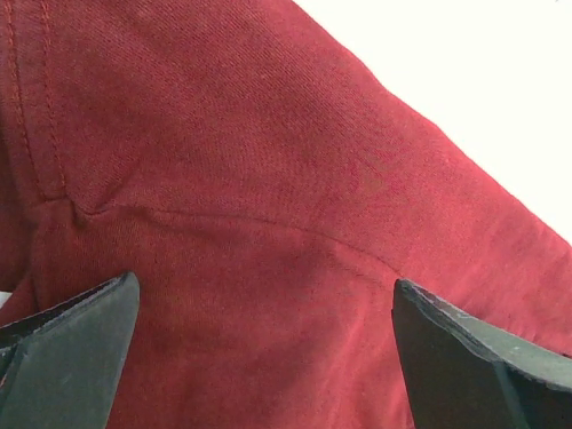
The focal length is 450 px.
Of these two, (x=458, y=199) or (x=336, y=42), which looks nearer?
(x=336, y=42)

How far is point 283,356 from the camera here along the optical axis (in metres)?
0.188

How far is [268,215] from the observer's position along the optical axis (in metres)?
0.166

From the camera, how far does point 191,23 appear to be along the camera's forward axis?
0.134 m

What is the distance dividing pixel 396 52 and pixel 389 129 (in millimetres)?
37

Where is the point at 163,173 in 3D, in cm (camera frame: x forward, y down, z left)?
(14.2, -1.3, 3.9)

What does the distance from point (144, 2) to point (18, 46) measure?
0.035 m

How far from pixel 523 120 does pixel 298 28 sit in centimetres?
19.1

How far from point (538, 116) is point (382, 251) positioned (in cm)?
16.1

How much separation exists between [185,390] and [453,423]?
105 millimetres

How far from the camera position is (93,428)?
0.114m

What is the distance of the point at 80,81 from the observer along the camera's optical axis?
0.407 feet

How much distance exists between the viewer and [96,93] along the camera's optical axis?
0.127 meters

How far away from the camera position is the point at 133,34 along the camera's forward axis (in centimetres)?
12.7

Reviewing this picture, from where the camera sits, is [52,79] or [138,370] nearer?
[52,79]

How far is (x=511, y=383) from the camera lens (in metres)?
0.071

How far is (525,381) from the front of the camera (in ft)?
0.221

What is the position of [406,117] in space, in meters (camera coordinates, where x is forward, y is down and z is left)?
(0.195, -0.042, -0.052)

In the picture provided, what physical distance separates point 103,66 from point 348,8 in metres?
0.099

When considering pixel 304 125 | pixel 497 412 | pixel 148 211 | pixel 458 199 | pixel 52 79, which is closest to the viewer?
pixel 497 412

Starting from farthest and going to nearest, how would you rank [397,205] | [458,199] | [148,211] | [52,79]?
1. [458,199]
2. [397,205]
3. [148,211]
4. [52,79]

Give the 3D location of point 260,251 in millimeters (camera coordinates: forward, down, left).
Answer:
(171, 14, 10)

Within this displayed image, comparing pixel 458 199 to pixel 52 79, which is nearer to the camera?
pixel 52 79
